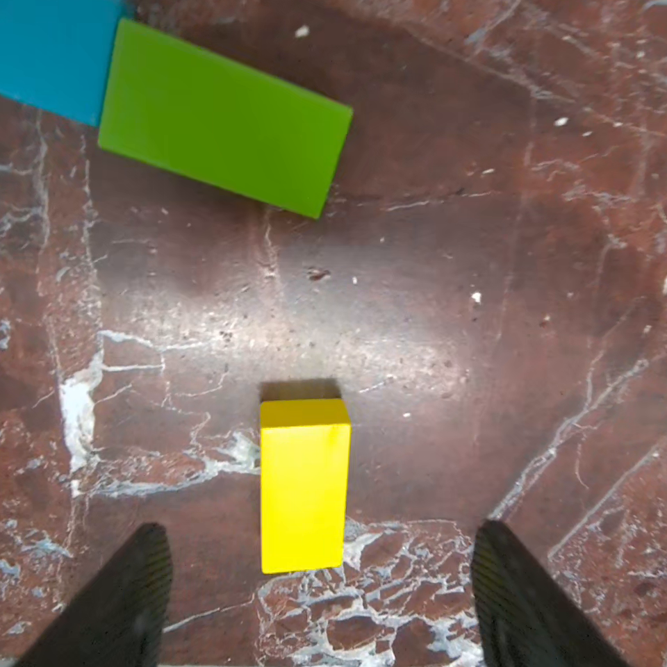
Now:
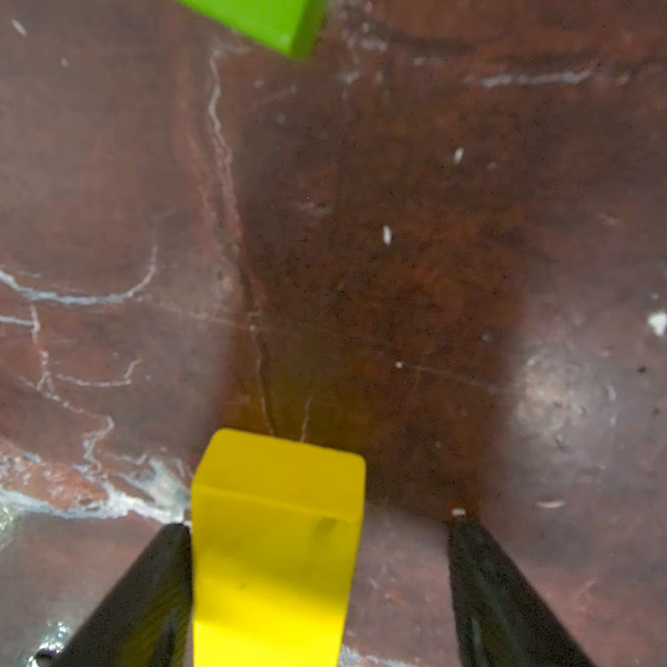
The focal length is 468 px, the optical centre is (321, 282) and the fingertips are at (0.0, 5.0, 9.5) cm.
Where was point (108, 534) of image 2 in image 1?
[205, 493]
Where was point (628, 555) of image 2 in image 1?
[489, 414]
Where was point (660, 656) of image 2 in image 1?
[516, 468]
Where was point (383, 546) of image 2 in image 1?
[371, 447]
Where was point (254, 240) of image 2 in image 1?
[290, 294]
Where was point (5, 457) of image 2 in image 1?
[135, 459]
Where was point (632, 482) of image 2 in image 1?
[483, 375]
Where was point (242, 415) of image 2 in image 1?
[288, 391]
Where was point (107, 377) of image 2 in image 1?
[207, 388]
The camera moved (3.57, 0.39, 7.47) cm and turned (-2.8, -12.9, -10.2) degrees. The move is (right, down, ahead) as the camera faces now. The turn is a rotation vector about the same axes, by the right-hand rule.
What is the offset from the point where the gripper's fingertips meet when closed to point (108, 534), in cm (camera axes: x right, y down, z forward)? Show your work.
Same point in image 1: (205, 493)
Lens distortion: small
Without the rotation = (205, 493) rotated by (2.8, 12.9, 10.2) degrees = (282, 446)
Shift in x = 282 − 108 = 174 px
Pixels from centre = 282 − 321 = -39 px
Depth = (focal length × move right − pixels from centre × move ahead) ÷ shift = (468 × 3.57 − (-39) × 7.47) ÷ 174 = (1670.76 − (-291.33)) ÷ 174 = 1962.09 ÷ 174 = 11.3 cm
Right of the camera ≈ -5.2 cm
Down from the camera ≈ 5.7 cm
From the fingertips = (right, down, depth) − fingertips = (-5.2, 5.7, 11.3) − (0.0, 5.0, 9.5) = (-5.2, 0.7, 1.8) cm
Between the fingers? no
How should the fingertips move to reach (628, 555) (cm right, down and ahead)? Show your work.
Same point in image 1: (489, 414)
Lens distortion: small
Without the rotation = (489, 414) rotated by (2.8, 12.9, 10.2) degrees = (588, 443)
Shift in y = 443 − 555 = -112 px
Pixels from centre = 443 − 282 = 161 px
Depth = (focal length × move down − pixels from centre × move ahead) ÷ shift = (468 × 0.39 − 161 × 7.47) ÷ (-112) = (182.52 − 1202.67) ÷ (-112) = -1020.15 ÷ (-112) = 9.1 cm
Right of the camera ≈ 6.0 cm
Down from the camera ≈ 5.0 cm
From the fingertips = (right, down, depth) − fingertips = (6.0, 5.0, 9.1) − (0.0, 5.0, 9.5) = (6.0, 0.0, -0.4) cm
Between the fingers? no
